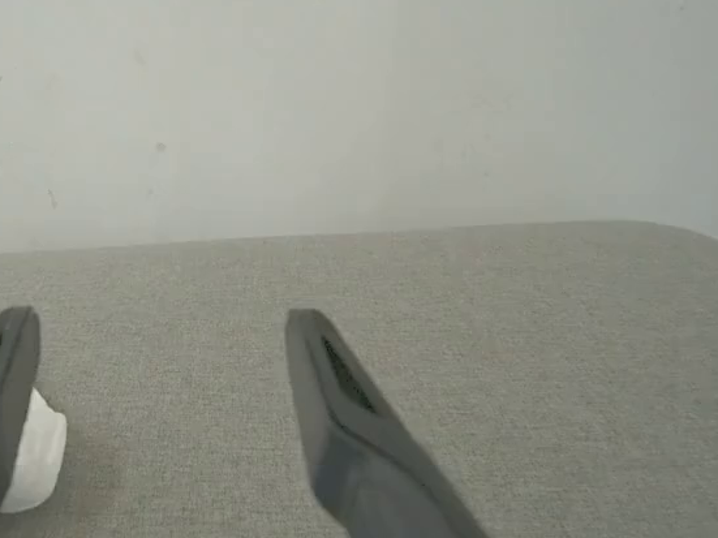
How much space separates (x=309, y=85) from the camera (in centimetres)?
60.9

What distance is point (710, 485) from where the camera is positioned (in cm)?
31.6

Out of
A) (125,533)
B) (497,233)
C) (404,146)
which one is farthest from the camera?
(404,146)

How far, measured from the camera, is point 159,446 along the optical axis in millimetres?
294

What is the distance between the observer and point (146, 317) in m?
0.391

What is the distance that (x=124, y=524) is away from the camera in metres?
0.256

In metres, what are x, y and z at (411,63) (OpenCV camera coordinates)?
(0.045, -0.187, 0.614)

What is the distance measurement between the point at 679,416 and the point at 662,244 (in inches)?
9.12

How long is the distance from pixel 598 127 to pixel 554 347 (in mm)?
346

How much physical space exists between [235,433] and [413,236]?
26.4 centimetres

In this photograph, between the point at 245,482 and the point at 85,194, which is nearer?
the point at 245,482

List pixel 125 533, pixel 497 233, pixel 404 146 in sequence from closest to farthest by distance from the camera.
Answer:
pixel 125 533 → pixel 497 233 → pixel 404 146

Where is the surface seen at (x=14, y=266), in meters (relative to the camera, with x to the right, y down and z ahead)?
(-0.263, 0.000, 0.455)

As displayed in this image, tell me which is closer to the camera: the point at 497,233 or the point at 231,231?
the point at 497,233

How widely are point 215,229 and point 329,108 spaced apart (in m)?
0.170

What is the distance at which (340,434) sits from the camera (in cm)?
8.6

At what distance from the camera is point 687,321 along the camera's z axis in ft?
1.443

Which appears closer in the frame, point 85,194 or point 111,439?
point 111,439

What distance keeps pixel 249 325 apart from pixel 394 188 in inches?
12.76

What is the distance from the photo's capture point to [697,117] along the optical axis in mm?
685

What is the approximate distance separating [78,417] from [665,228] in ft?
1.609

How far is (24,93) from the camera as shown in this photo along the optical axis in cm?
56.4

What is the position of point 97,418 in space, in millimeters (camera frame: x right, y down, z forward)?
(-128, 77, 305)
